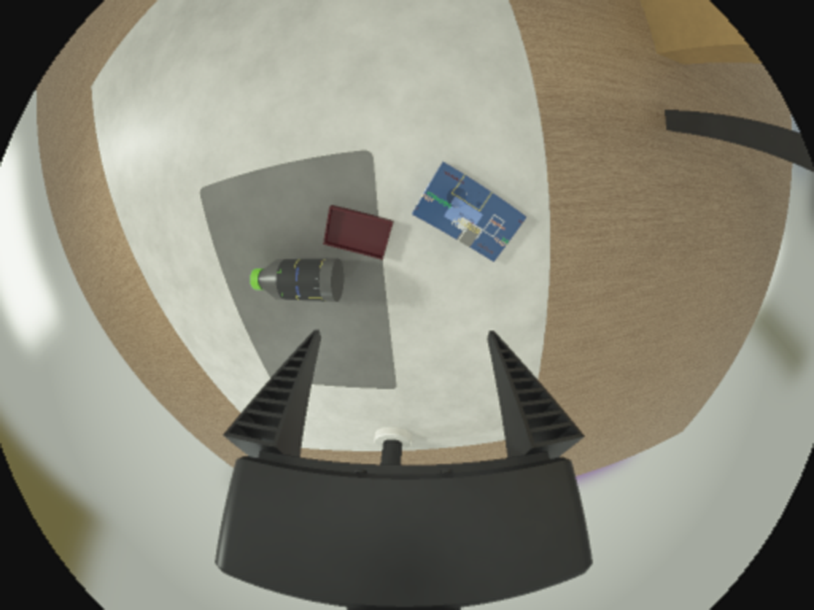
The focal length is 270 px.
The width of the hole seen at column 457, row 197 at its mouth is 24 millimeters.
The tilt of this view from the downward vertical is 34 deg.
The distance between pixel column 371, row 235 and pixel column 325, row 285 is 84 millimeters.
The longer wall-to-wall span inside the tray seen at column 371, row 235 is 76 millimeters.
